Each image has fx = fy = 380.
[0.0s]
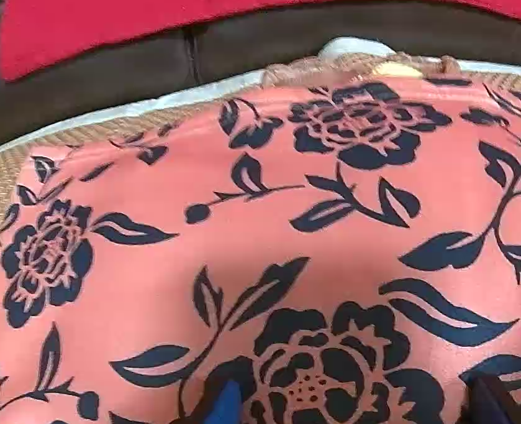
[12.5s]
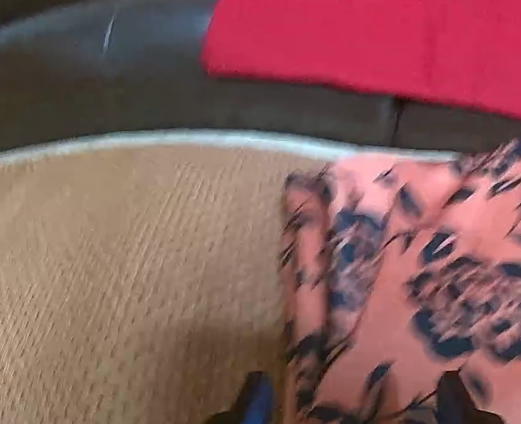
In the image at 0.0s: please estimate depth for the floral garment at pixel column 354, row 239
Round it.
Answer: About 6 in from the camera.
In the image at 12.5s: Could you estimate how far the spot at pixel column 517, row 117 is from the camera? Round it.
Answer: Roughly 14 in from the viewpoint.
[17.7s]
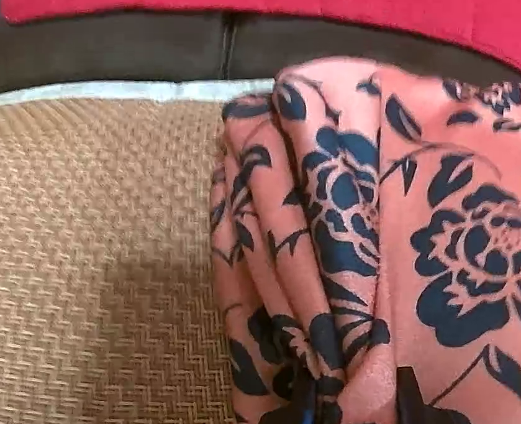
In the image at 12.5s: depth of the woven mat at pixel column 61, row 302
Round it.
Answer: The camera is 9 in from the woven mat at pixel column 61, row 302.
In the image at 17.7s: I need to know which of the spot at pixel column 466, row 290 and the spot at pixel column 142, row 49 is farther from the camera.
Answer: The spot at pixel column 142, row 49.
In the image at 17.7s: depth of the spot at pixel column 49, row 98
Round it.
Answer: The spot at pixel column 49, row 98 sits about 10 in away.
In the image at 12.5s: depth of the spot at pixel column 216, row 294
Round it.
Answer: 9 in from the camera.
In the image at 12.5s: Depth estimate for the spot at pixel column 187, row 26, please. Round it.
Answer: Around 15 in.
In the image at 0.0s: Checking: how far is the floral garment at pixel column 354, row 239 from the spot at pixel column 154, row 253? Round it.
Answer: Around 3 in.
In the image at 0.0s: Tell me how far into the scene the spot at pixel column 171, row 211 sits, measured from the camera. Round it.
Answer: It's 7 in away.
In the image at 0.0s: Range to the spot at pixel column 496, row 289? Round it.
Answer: Around 5 in.
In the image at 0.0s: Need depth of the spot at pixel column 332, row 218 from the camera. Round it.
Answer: The spot at pixel column 332, row 218 sits about 6 in away.
